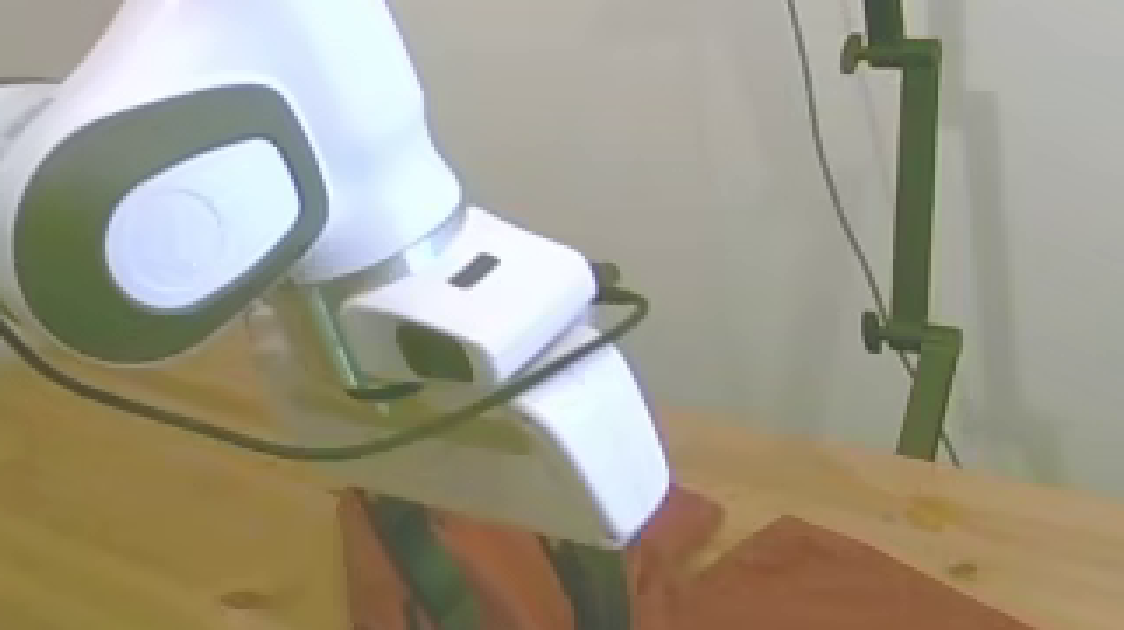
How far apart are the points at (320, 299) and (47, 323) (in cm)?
10.7
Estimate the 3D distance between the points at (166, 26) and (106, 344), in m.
0.11
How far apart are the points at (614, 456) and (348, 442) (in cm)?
14.6
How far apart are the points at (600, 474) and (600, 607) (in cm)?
9.4
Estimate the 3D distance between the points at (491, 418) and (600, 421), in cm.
4.9
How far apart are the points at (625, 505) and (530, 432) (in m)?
0.04
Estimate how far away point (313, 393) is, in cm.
61.3
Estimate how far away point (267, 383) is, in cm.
63.1
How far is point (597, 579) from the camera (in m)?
0.55
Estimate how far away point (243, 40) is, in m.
0.48
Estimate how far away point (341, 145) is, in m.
0.50
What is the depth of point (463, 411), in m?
0.54
